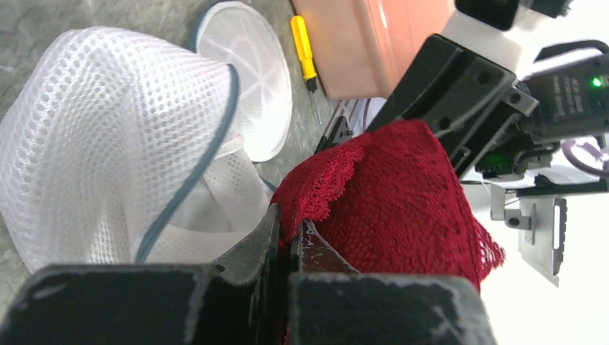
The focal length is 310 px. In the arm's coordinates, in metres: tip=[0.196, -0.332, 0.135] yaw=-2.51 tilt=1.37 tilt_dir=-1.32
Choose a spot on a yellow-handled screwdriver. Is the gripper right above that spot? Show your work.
Yellow-handled screwdriver: pixel (296, 23)
Where the gripper would land: (291, 210)
Error right in the image ≈ 0.171 m
Error up in the image ≈ 0.278 m
Image right, in the arm's axes = (cos(yaw), sin(yaw)) = (cos(-2.51), sin(-2.51)) = (-0.807, -0.590)
Image up, in the arm's axes = (-sin(yaw), cos(yaw)) = (0.590, -0.807)
Move = error right × image right + error up × image up = 0.171 × (-0.807, -0.590) + 0.278 × (0.590, -0.807) = (0.026, -0.325) m
New position = tip + move = (0.196, -0.332) + (0.026, -0.325) = (0.222, -0.657) m
Distance to move = √(0.026² + (-0.325)²) = 0.326 m
Lined up (within 0.02 m)? 0.326 ≥ 0.02, so no
